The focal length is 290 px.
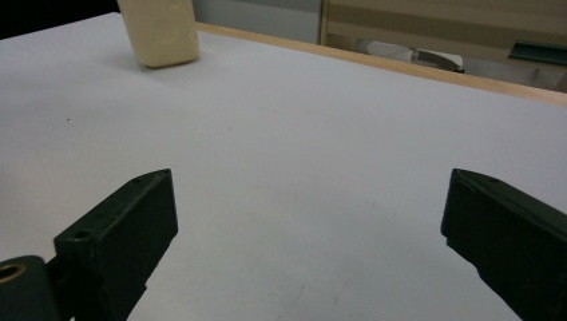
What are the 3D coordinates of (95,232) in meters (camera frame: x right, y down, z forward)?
(-0.040, 0.015, 0.061)

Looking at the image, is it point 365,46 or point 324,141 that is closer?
point 324,141

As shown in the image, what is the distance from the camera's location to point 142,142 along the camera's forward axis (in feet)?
0.845

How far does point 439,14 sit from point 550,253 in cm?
138.4

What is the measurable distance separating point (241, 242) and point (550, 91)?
0.441m

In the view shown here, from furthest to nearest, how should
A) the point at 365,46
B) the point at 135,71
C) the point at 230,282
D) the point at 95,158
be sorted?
the point at 365,46
the point at 135,71
the point at 95,158
the point at 230,282

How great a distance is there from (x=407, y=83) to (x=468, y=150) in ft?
0.425

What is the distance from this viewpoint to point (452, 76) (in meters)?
0.403

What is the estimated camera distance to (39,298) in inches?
1.96

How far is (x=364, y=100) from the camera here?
315mm

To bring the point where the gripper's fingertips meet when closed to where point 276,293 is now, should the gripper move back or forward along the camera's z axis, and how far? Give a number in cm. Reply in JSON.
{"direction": "forward", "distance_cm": 4.2}

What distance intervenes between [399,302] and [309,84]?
0.832 feet

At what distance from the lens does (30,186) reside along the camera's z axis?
0.215 meters

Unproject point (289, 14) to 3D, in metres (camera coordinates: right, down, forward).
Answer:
(0.032, -0.726, 1.438)

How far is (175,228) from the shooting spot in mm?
93

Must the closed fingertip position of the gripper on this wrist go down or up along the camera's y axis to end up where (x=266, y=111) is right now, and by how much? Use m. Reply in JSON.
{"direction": "up", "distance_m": 0.056}

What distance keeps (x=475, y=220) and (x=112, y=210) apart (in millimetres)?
95

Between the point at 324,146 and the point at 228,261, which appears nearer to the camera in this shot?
the point at 228,261

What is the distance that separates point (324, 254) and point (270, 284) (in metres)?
0.036

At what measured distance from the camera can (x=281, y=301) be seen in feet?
0.496

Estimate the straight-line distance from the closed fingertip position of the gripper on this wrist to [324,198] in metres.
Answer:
0.099

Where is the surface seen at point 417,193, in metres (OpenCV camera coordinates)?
(0.098, 0.024, 0.210)

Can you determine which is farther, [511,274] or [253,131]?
[253,131]

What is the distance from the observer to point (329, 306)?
0.490 ft

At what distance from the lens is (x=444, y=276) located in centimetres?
16.2

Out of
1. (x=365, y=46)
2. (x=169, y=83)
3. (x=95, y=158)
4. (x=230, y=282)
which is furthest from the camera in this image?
(x=365, y=46)

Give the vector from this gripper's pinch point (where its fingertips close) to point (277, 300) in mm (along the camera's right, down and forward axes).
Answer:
(-12, 67, 39)
